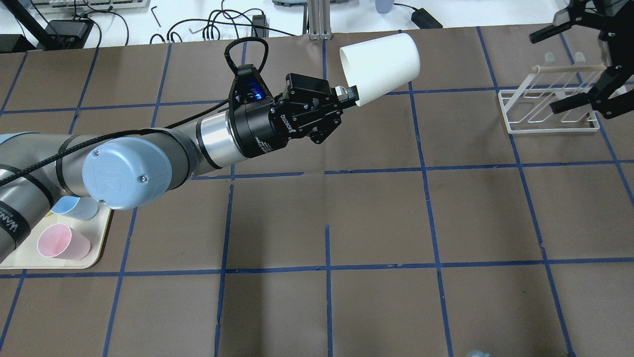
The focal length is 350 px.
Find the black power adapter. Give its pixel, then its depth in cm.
(424, 20), 115.2 cm
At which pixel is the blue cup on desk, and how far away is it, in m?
(383, 6), 1.180 m
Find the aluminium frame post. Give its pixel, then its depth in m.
(319, 11), 0.971 m
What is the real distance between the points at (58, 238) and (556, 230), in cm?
115.2
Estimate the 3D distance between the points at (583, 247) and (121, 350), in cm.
103.6
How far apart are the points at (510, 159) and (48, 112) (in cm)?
129.2
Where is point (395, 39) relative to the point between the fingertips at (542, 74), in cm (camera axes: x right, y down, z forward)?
-17.6, -4.1, -0.2
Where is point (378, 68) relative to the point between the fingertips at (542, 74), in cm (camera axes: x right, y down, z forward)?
-19.7, -0.4, -0.9
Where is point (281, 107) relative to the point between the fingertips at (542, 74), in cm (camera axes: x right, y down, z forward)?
-31.5, 3.2, 3.8
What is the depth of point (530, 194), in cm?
83.1
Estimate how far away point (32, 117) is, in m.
1.008
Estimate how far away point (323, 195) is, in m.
0.860
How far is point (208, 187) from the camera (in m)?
0.887
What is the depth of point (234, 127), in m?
0.465
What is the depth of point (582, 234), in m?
0.788
